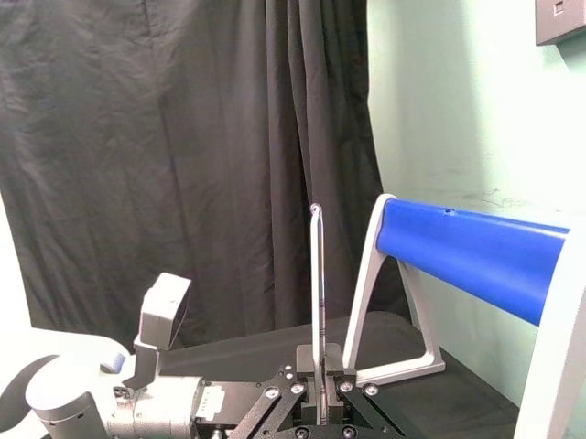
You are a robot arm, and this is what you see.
Calculate the distance from the surface at (37, 319) to the surface at (92, 251). Use feet. Leave out the unit.
1.2
Calculate the distance from the surface at (145, 83) to the surface at (311, 138). Use feet. Leave out the unit.
2.1
Calculate the distance from the surface at (38, 240) to the surface at (289, 101). Use feet. Leave out the unit.
3.4
